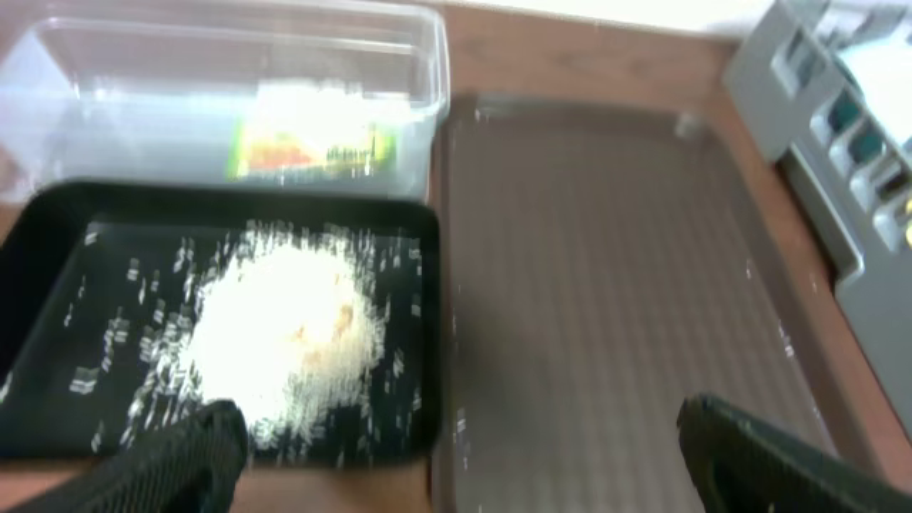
Query: Estimate how much forward motion is left before the fingertips draw level with the dark brown serving tray at (624, 311). (Unit: inches)
Result: 9.3
Query: Relative to my gripper, is the black tray at (140, 215) on the left or the right?
Result: left
Query: How far ahead of the fingertips, in the direction they point, is the black tray at (140, 215) in inches?
Result: 9.8
Query: what's the side-to-side gap from the fingers to the dark brown serving tray at (624, 311)
(Unit: inches) Count right as positive.
Result: +5.1
